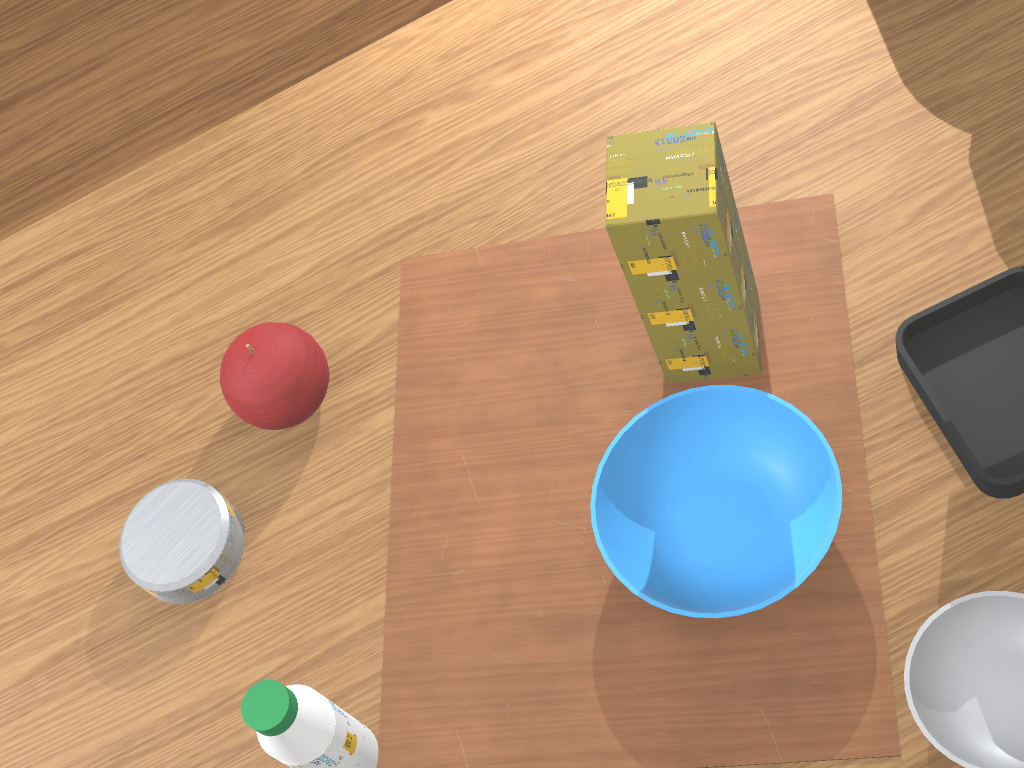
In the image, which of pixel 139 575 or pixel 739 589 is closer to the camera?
pixel 739 589

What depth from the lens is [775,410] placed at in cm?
93.0

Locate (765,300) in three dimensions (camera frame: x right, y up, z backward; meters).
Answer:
(0.177, 0.058, -1.013)

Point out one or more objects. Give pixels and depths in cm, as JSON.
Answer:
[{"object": "box", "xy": [684, 251], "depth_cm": 85.6}, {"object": "bowl", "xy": [716, 501], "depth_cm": 95.0}]

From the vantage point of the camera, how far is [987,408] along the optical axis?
0.931 m

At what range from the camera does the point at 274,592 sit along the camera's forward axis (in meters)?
1.016

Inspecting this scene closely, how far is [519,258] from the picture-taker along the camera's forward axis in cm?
108.7

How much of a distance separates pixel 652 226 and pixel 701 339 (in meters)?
0.137

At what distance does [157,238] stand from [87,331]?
9.6cm

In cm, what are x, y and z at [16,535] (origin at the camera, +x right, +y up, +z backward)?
(-37.5, -11.5, -109.9)

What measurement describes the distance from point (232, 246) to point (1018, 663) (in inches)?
26.46

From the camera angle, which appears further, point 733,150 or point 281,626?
point 733,150

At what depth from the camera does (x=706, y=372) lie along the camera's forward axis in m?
0.988

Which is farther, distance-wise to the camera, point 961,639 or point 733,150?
point 733,150

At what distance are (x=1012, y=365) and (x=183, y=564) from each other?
57.2cm

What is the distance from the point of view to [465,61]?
1195 mm

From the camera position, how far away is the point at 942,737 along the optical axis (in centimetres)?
83.5

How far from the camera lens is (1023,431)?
3.011 ft
